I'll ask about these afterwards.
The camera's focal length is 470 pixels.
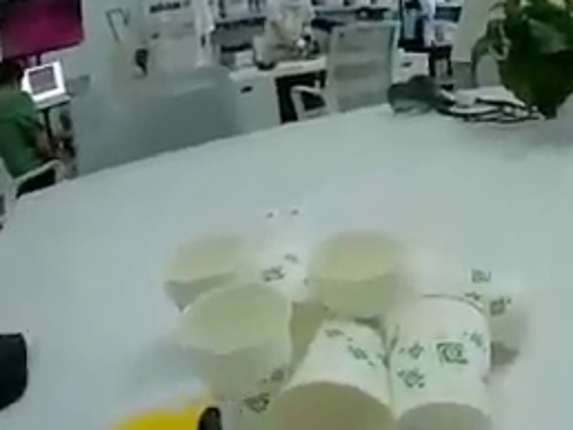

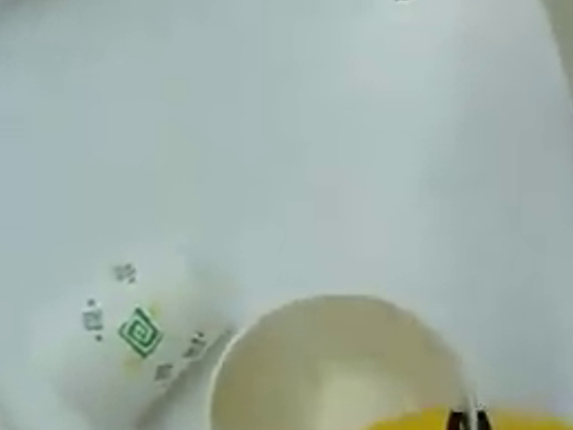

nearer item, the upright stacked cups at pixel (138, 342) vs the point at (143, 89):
the upright stacked cups at pixel (138, 342)
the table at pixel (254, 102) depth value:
32.5 centimetres
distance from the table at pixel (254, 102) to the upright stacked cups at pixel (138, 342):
18.9 centimetres
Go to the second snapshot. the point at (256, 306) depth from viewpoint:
24.7 centimetres
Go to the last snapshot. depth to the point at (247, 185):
28.9 centimetres
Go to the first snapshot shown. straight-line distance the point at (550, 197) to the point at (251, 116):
247.6 centimetres
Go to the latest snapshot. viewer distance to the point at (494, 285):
21.8 centimetres
